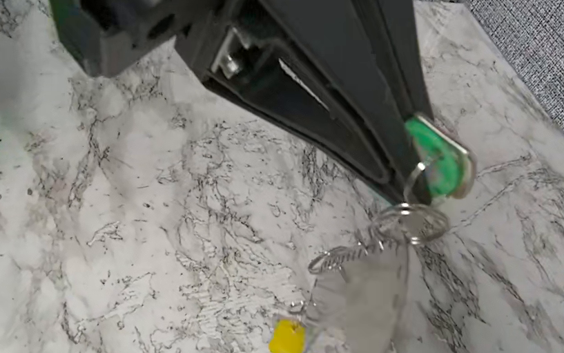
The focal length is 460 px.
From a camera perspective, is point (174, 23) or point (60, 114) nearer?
point (174, 23)

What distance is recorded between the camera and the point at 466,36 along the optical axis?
2.421 feet

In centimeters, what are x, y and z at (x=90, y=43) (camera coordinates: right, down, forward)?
(-4.5, -3.0, 11.4)

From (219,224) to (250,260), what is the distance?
45 millimetres

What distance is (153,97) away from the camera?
0.52 m

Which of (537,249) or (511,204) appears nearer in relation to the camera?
(537,249)

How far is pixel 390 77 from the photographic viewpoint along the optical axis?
0.402 ft

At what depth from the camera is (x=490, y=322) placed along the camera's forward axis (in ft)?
1.41

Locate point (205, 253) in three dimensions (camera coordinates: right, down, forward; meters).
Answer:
(-0.066, 0.063, 0.419)

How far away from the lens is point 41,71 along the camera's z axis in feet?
1.69

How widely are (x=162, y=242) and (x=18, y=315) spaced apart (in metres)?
0.11

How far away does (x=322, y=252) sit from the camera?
0.44m

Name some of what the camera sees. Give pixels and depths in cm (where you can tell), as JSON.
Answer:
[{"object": "keyring", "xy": [353, 341]}, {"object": "yellow plastic tag", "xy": [286, 339]}, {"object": "green plastic tag", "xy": [435, 156], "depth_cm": 12.3}]

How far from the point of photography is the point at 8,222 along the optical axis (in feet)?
1.33

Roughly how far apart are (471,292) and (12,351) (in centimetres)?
38.9

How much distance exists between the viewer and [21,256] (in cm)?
39.1

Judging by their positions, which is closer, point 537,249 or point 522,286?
point 522,286

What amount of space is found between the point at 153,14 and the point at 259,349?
32.5 centimetres
